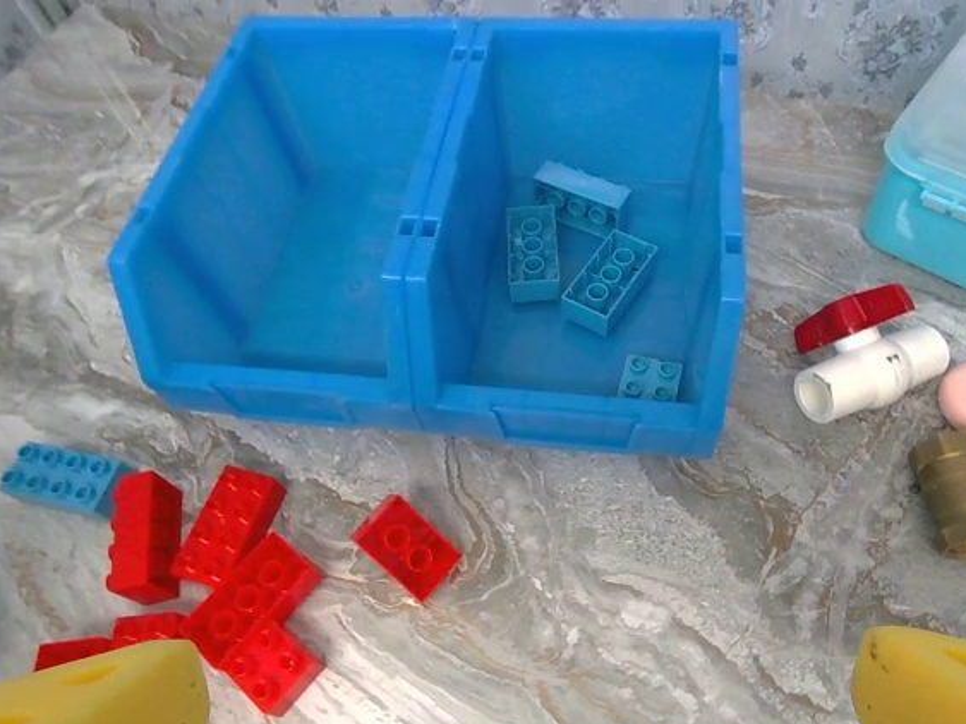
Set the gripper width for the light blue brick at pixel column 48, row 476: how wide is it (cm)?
3
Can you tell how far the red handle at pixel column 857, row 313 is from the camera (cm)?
36
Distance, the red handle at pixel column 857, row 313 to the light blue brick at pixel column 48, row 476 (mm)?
458
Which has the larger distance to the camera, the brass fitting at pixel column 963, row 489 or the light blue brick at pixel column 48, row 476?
light blue brick
